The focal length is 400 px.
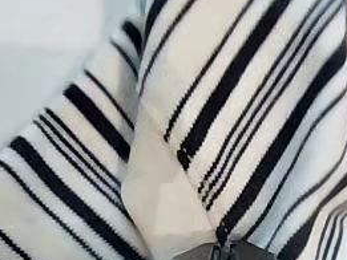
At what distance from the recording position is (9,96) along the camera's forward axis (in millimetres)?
108

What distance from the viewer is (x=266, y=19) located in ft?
0.367

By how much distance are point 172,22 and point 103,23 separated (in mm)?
18

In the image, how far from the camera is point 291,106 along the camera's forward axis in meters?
0.105

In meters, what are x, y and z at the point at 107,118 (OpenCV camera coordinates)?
(-0.016, -0.002, 0.107)

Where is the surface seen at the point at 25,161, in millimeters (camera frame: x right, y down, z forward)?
(-34, 8, 101)

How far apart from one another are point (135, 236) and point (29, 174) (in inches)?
1.09

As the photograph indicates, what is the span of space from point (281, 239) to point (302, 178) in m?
0.017

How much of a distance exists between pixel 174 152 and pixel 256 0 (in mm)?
45

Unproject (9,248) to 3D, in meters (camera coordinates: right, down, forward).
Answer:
(-0.037, 0.027, 0.094)

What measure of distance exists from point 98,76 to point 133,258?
0.046 metres

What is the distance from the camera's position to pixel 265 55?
0.109 meters

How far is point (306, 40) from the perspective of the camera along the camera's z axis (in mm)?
111

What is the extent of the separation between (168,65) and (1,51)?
0.040 m

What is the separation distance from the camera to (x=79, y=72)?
0.111 metres

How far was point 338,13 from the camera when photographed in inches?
4.51

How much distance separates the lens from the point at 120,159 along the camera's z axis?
10.4 centimetres

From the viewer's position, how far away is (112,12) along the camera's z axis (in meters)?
0.115
